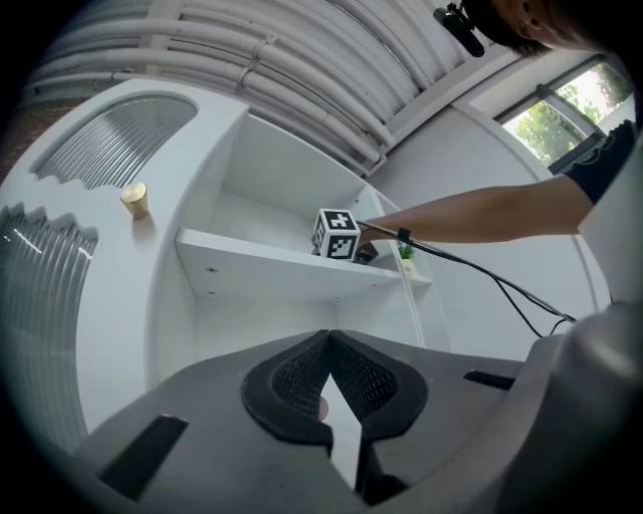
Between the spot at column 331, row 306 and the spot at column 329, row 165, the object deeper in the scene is the spot at column 331, row 306.
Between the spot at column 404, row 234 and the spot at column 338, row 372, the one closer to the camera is the spot at column 338, row 372.
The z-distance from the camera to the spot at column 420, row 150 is 910 millimeters.
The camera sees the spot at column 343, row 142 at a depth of 879 millimeters.
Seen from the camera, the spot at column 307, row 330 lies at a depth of 386 millimeters.
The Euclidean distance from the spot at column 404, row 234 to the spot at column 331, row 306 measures 332 millimeters.
